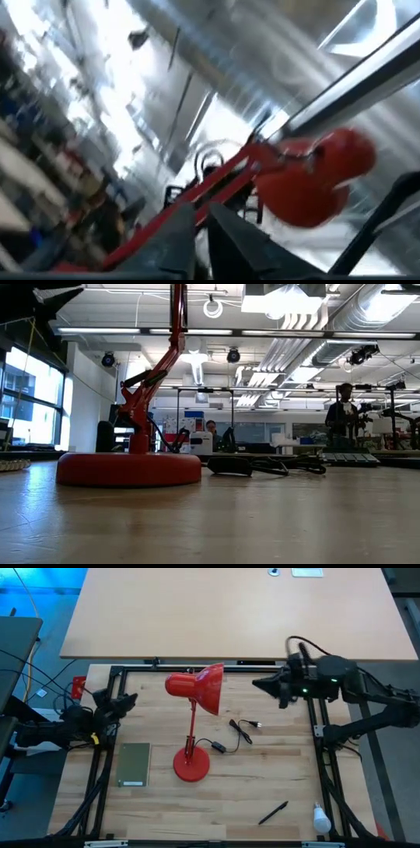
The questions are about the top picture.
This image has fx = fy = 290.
The distance separating the lamp near (311, 181) from the fingertips is twenty-eight centimetres.
